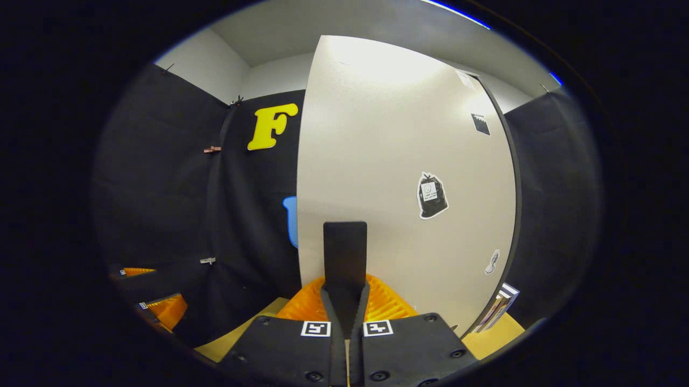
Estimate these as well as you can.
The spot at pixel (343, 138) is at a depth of 15.3 centimeters.
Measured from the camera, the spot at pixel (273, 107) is 76.7 centimeters away.
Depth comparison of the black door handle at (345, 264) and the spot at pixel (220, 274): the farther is the spot at pixel (220, 274).
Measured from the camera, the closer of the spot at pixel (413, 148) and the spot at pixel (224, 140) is the spot at pixel (413, 148).
